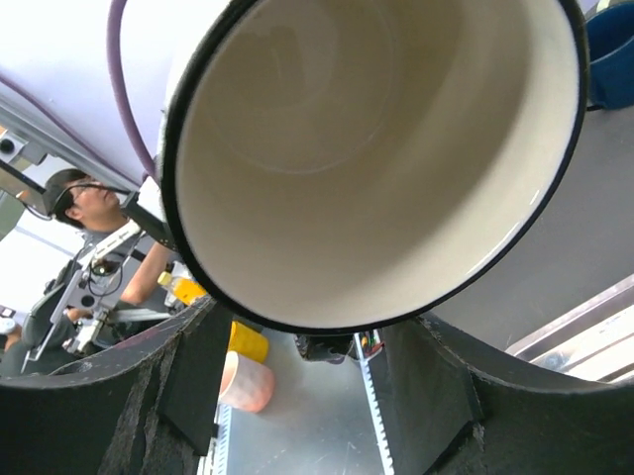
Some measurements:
What's the depth of the surface at (x=137, y=259) in this frame, in centimetres?
Answer:
76.9
What depth does the camera see the surface at (x=255, y=395) at, in centimetres?
Answer:
67.6
Please tell me the depth of the surface at (x=335, y=415) as seen from the camera. (in centimetres)
Answer:
55.9
Of the two, the surface at (x=73, y=374) and the surface at (x=351, y=178), which is closest to the camera?
Answer:
surface at (x=73, y=374)
Depth to the surface at (x=0, y=141), please. (in centimetres)
Answer:
64.3
